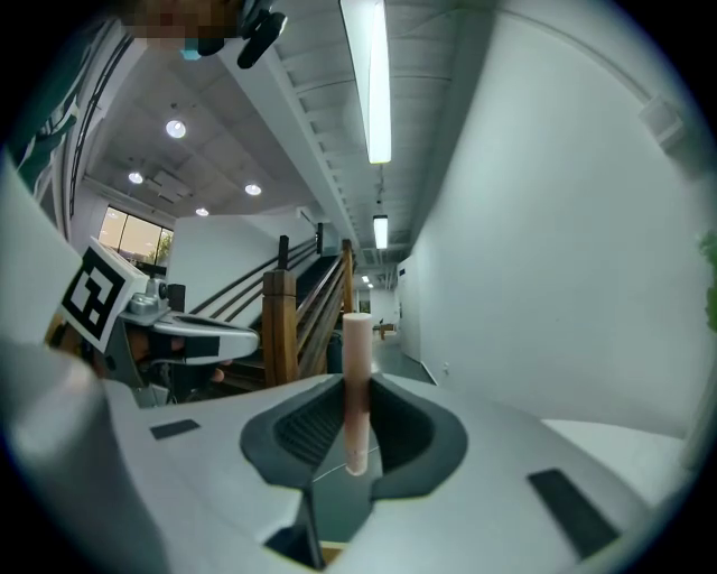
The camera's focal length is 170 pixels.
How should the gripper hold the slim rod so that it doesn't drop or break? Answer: Gently but firmly, around its middle
What is the distance between the camera and the spot at <436, 238> in m? Reply in plain English. Answer: 1.75 metres, roughly.
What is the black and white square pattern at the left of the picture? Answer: A printed fiducial marker
the spot at <499, 376> vs the pink makeup stick at <356, 386>, which is further away
Reply in plain English. Answer: Farther: the spot at <499, 376>
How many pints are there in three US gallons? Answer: 24 pints
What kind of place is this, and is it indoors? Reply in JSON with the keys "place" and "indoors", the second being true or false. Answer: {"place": "hallway beside a staircase", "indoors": true}
Is the separation between the spot at <270, 227> and the camera under 2.1 metres? Answer: No.
